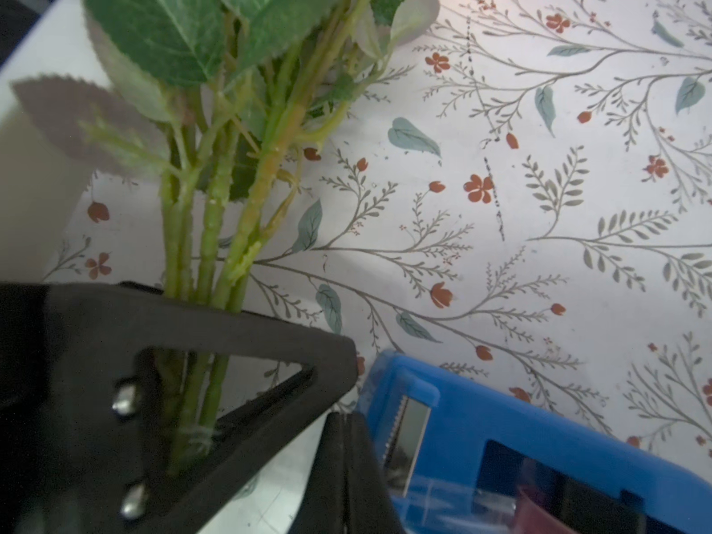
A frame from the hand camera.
nearest pick (the tape dispenser at pixel (523, 443), the table at pixel (569, 231)): tape dispenser
farther one between the spot at (467, 54) and the spot at (186, 101): spot at (467, 54)
depth reading for the spot at (313, 258) (cm): 14.8
